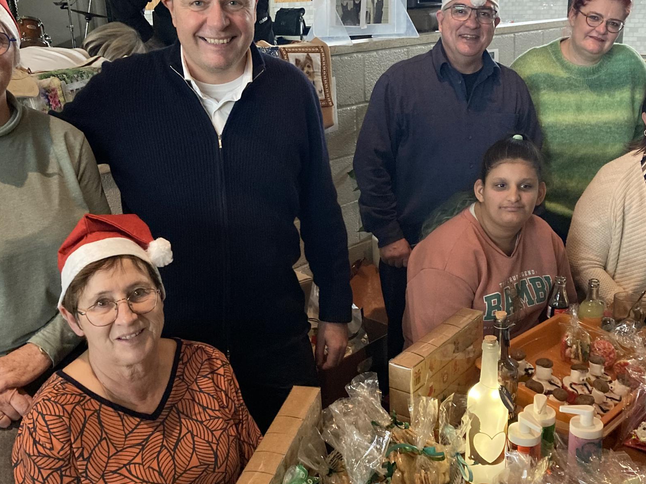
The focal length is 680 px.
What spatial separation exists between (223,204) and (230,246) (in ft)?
0.37

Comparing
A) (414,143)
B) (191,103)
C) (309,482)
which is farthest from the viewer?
(414,143)

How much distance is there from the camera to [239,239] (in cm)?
178

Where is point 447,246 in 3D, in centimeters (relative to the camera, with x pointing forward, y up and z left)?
(200, -1, -37)

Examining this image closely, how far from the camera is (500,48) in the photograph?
4.30 m

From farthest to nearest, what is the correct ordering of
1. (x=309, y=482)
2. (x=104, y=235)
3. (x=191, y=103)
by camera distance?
(x=191, y=103), (x=104, y=235), (x=309, y=482)

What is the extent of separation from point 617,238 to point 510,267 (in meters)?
0.46

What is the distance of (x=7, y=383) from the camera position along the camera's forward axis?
4.85 ft

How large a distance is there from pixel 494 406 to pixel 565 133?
1.52 metres

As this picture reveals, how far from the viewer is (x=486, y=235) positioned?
204cm

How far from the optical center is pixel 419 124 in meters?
2.48

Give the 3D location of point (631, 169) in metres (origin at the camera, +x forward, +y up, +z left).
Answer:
(2.23, 0.24, -1.02)

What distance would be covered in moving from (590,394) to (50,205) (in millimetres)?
1324

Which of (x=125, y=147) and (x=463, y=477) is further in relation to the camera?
(x=125, y=147)

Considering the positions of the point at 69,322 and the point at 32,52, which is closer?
the point at 69,322

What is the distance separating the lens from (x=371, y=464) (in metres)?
1.21

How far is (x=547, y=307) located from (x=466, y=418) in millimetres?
924

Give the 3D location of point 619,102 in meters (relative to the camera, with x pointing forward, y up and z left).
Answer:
(2.48, 0.52, -1.10)

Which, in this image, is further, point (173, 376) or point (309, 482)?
point (173, 376)

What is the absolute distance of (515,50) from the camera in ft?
14.5

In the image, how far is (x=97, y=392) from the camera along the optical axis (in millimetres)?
1404

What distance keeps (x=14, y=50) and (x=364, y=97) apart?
2.32 metres

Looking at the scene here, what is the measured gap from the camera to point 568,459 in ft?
4.26
